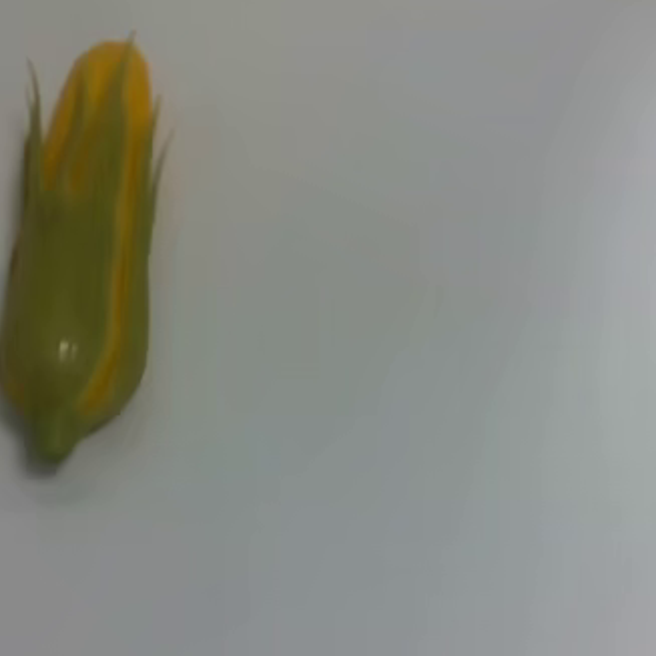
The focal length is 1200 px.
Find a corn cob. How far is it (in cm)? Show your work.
Pixel: (79, 303)
Endpoints: (14, 243), (149, 260)
Span in the image = sqrt((149 - 14)^2 + (260 - 243)^2) = 136 px
Real span ≈ 4.7 cm
Distance = focal length * real span / span in the image = 1200 * 4.7 / 136 = 41.5 cm
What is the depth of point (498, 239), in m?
0.492
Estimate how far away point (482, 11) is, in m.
0.573
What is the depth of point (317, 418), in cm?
43.9
